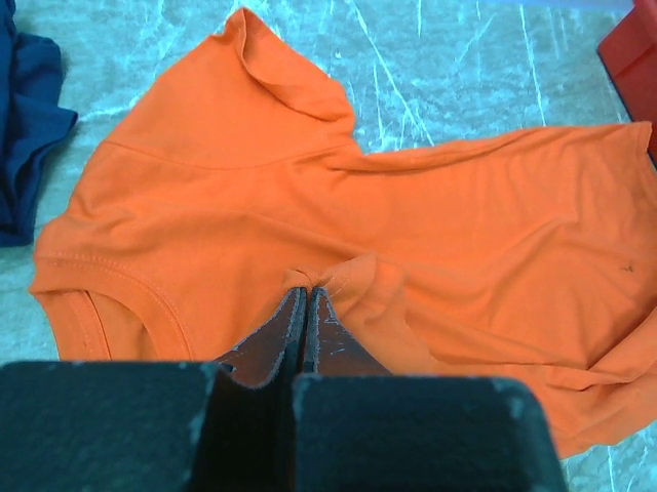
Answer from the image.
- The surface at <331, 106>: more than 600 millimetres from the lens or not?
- No
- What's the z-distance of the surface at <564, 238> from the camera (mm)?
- 392 millimetres
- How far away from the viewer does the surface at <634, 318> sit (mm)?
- 380 millimetres
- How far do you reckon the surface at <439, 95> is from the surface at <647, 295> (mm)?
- 289 millimetres
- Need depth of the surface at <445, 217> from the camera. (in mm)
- 365 millimetres
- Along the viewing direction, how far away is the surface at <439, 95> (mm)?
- 419 millimetres
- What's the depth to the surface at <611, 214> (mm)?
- 420 millimetres
